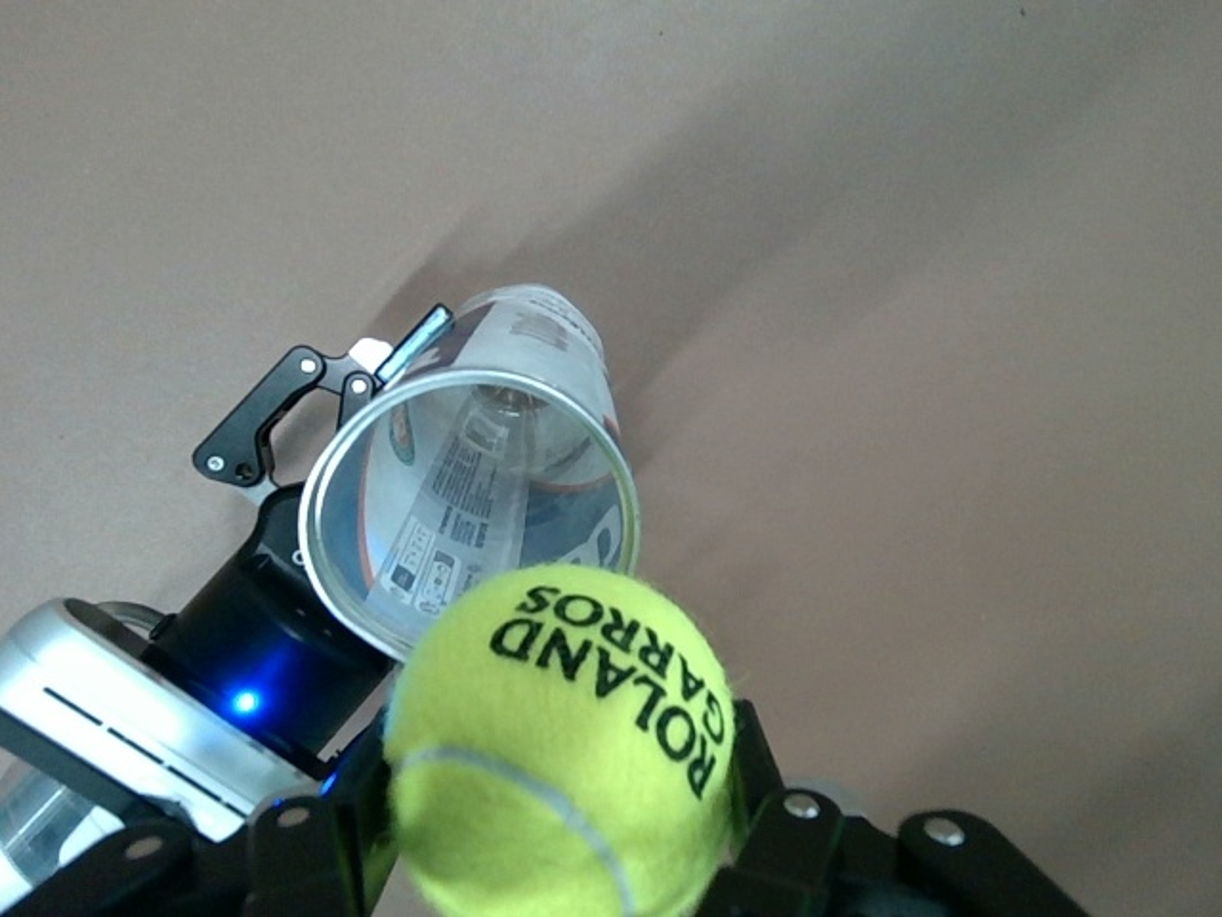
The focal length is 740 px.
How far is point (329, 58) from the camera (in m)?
0.313
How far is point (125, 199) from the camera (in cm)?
32.2
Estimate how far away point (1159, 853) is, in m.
0.514
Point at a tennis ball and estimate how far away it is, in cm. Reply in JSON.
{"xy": [562, 715], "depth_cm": 12.3}
